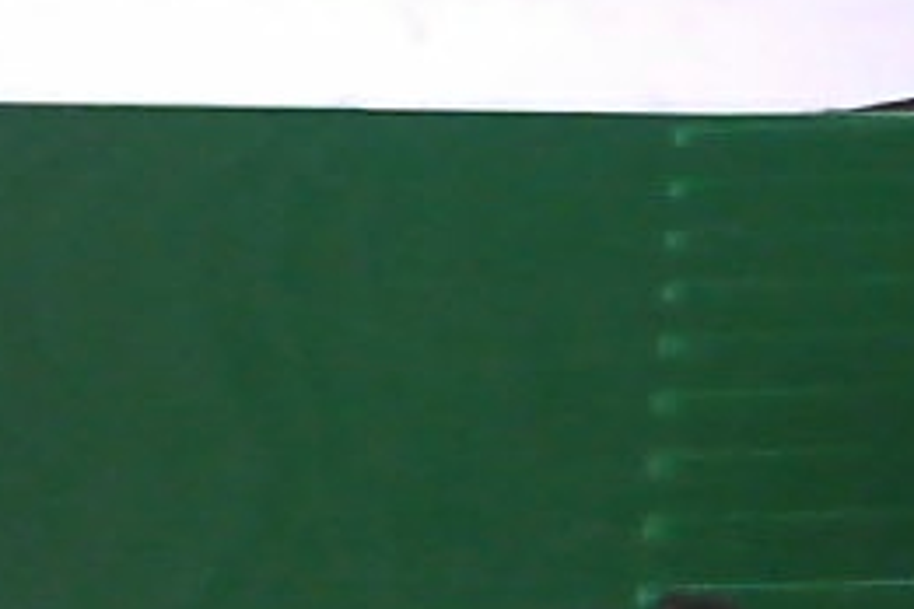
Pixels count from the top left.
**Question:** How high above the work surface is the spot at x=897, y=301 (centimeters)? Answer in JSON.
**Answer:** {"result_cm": 6.8}

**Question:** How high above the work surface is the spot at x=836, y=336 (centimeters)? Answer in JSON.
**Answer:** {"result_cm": 6.7}

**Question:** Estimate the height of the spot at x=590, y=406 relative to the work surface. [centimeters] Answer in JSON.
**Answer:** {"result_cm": 6.7}

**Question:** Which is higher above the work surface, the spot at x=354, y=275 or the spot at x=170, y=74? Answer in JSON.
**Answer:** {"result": "spot at x=354, y=275"}

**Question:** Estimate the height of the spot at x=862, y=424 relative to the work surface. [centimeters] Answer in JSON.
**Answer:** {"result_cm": 6.8}

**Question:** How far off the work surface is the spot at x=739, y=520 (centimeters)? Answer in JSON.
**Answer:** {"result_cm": 6.7}

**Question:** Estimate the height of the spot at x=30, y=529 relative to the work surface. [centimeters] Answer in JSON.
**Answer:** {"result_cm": 6.7}

